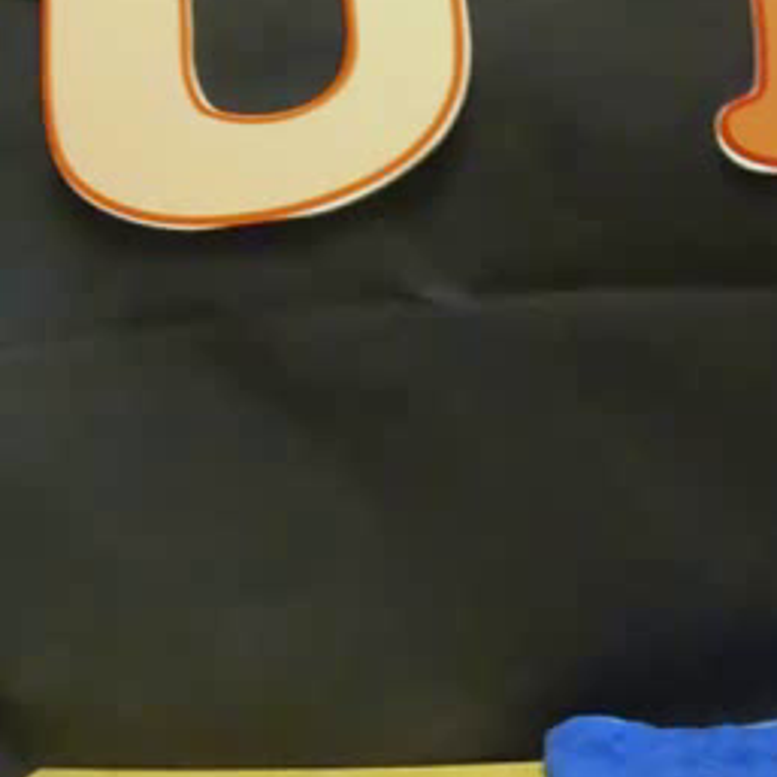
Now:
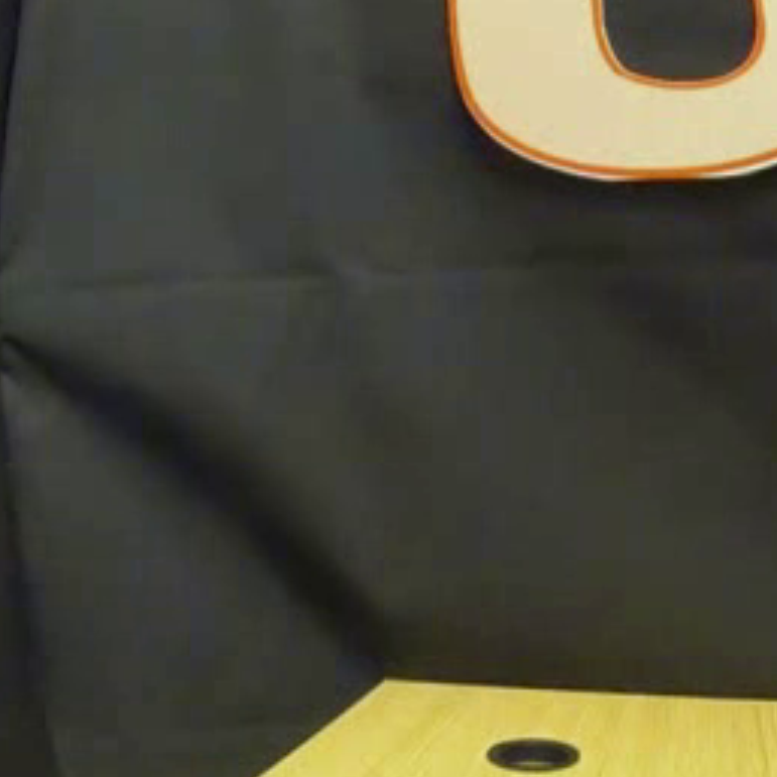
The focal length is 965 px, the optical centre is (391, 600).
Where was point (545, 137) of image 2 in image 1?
[130, 189]
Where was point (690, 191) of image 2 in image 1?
[283, 233]
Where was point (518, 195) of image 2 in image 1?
[114, 253]
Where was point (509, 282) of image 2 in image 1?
[92, 350]
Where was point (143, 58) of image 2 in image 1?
out of view
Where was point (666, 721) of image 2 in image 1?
out of view
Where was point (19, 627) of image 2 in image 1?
out of view
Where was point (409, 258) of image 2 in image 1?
out of view
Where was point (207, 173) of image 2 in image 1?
out of view
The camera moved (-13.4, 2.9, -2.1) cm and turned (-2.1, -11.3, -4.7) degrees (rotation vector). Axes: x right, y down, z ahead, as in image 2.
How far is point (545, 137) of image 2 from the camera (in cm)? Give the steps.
In image 1: (130, 189)
Lens distortion: too large to triangulate
Estimated depth ≈ 56.5 cm
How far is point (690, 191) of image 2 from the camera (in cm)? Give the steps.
In image 1: (283, 233)
Lens distortion: too large to triangulate
Estimated depth ≈ 54.4 cm
